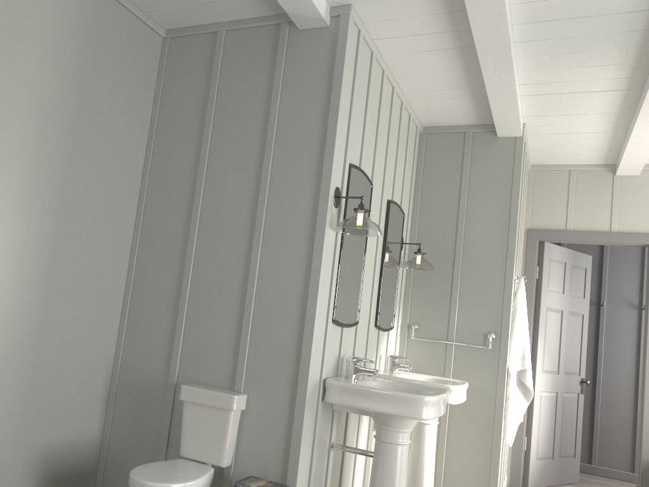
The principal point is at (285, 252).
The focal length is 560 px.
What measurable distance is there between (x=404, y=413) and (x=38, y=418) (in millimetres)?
1740

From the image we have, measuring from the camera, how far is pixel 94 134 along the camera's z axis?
291 centimetres

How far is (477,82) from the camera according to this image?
139 inches

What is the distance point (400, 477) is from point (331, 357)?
0.67 meters

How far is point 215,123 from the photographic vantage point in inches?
122

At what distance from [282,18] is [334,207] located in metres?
1.07

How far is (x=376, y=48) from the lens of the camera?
3.24 metres

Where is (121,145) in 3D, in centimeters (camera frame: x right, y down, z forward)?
(-90, -59, 309)

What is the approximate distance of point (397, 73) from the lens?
11.6ft

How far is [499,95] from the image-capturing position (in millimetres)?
3456

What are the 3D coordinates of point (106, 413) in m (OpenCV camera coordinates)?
(-0.99, 0.89, 3.10)

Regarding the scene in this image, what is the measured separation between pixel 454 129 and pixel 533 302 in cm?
171

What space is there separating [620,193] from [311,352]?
11.5 ft

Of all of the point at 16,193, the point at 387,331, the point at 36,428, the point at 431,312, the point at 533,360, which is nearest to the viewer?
the point at 16,193

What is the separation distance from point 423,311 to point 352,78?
1.97 meters

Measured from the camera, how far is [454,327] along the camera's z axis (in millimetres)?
4083

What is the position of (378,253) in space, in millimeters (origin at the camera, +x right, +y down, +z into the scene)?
(583, 7, 3520)

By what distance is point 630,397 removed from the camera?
18.1 ft

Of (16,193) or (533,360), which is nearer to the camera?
(16,193)

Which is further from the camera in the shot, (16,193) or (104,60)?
(104,60)

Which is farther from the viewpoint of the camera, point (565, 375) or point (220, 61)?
point (565, 375)

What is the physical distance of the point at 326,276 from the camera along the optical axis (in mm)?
2775

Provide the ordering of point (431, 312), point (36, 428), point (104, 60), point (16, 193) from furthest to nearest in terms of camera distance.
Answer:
point (431, 312) → point (104, 60) → point (36, 428) → point (16, 193)
